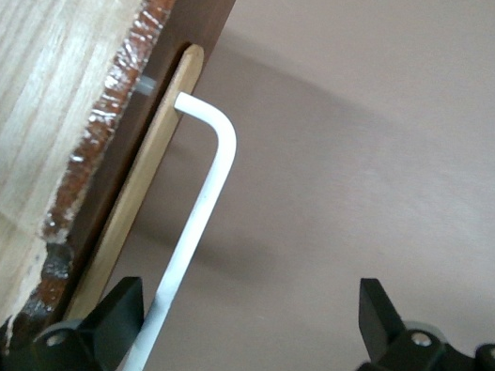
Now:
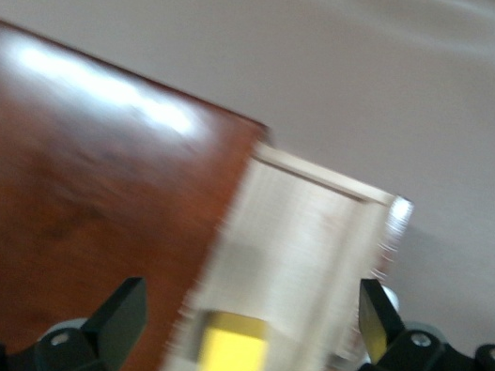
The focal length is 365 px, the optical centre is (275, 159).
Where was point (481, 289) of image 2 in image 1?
[426, 191]
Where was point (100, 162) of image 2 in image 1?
out of view
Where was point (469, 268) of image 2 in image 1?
[409, 158]
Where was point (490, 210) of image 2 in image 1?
[444, 72]
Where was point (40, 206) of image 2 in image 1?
out of view
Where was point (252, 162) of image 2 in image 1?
out of view
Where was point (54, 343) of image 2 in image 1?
on the gripper
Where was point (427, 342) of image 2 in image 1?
on the gripper
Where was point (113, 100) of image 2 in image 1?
out of view
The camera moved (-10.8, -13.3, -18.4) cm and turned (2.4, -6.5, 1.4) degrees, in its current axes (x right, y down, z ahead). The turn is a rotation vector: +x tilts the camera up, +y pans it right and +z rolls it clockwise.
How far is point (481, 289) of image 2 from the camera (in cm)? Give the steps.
In image 1: (426, 191)
Lens distortion: small
With the camera's turn undone = (426, 191) rotated by (-2.4, 6.5, -1.4) degrees = (479, 204)
Shift in y = 204 - 289 = -85 px
Pixels from centre = 204 - 159 = 45 px
Depth = (focal length * move down - pixels from centre * move ahead) / shift = (365 * (-13.3) - 45 * (-18.4)) / (-85) = (-4854.5 - (-828)) / (-85) = -4026.5 / (-85) = 47.4 cm
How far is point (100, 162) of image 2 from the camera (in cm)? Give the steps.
In image 1: out of view, so can't triangulate
Depth ≈ 29.2 cm
